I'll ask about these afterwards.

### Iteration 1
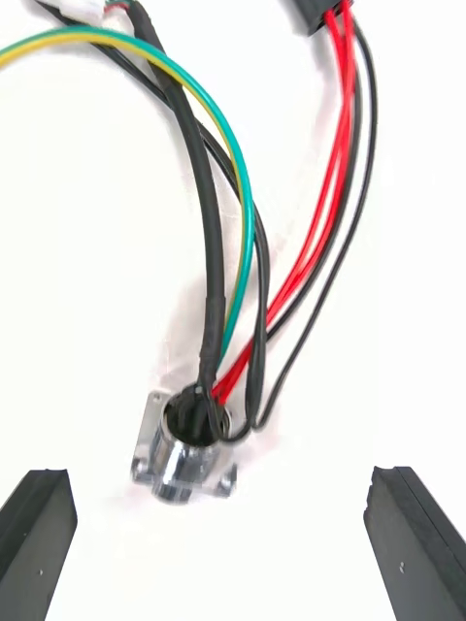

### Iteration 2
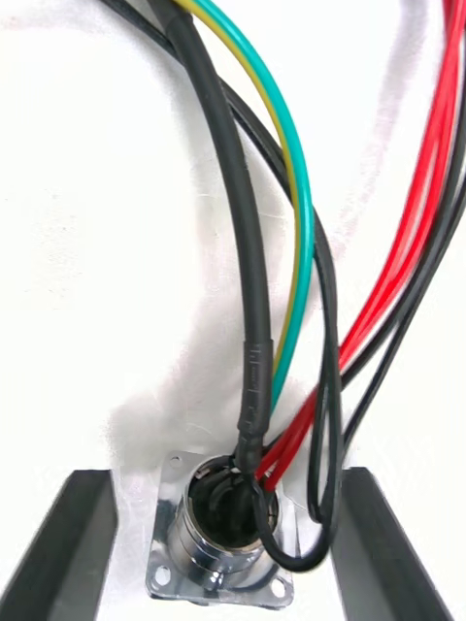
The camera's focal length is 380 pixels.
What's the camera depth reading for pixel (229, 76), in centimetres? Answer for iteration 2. Around 8.0 centimetres.
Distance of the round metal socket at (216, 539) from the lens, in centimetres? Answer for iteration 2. Around 8.5 centimetres.
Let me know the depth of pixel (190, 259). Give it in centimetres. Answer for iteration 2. Around 9.1 centimetres.
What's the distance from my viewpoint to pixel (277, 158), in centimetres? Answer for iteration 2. Around 7.8 centimetres.
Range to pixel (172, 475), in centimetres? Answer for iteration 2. Around 10.3 centimetres.
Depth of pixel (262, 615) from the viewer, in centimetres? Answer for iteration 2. Around 12.2 centimetres.
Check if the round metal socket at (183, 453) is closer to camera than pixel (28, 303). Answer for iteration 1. Yes.
